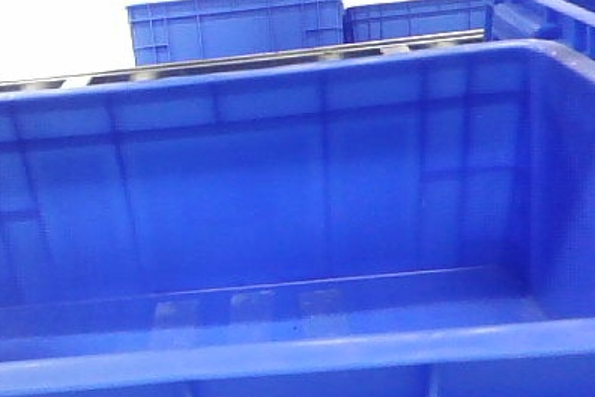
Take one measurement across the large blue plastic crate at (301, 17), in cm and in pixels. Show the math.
True span ≈ 39.6 cm
Edge pixels: (132, 36), (341, 13)
Span in pixels = √((341 - 132)² + (36 - 13)²) = 210 px
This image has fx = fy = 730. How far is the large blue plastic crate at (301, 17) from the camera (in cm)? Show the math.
Depth = focal length · true span / span in pixels = 730 · 39.6 / 210 = 137.7 cm
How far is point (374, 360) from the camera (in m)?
0.195
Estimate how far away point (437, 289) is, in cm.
50.7
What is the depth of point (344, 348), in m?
0.198
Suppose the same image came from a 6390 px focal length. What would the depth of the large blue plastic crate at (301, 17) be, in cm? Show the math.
Depth = focal length · true span / span in pixels = 6390 · 39.6 / 210 = 1205.0 cm
